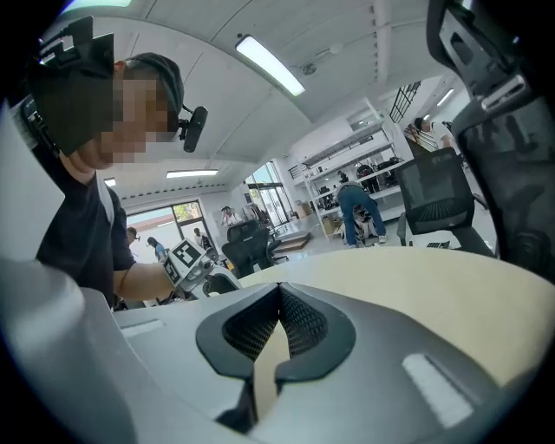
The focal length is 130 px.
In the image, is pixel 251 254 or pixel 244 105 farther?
pixel 244 105

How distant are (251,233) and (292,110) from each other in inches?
105.50

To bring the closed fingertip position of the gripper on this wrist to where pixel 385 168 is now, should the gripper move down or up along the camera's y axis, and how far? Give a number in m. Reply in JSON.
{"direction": "up", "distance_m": 0.953}

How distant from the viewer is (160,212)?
3.23 m

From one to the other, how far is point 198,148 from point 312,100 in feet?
8.52

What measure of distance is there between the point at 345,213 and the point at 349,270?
161.7 cm

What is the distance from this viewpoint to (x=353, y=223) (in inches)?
70.57

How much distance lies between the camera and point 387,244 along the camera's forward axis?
1547mm

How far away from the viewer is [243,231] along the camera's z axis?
1.23 metres

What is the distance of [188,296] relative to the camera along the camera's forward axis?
233 mm

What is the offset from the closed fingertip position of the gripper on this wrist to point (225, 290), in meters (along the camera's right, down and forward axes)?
(-0.135, 0.134, 0.196)

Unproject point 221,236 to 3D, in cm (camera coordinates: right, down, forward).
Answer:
(-184.1, 53.4, 393.8)

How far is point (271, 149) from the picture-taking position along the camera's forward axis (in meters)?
3.48

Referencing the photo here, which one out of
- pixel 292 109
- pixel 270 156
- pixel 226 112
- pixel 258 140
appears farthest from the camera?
pixel 270 156

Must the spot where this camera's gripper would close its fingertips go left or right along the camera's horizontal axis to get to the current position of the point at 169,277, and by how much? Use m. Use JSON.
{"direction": "left", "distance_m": 0.240}

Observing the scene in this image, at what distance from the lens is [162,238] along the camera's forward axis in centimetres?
316.2

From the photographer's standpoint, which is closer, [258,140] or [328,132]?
[258,140]

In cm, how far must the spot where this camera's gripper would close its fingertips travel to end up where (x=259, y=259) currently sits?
144.3

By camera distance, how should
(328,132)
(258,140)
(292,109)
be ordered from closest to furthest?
(292,109), (258,140), (328,132)

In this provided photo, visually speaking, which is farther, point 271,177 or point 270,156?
point 271,177

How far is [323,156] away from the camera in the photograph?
2.77 meters

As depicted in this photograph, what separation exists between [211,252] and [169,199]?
2122 mm

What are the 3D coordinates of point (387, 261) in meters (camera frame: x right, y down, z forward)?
(0.290, 0.113, 0.284)

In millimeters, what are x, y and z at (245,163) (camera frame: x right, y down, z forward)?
(-1047, -1754, 3825)

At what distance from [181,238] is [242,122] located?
371.7 centimetres

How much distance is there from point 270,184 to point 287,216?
155.1 cm

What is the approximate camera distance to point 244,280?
55.8 cm
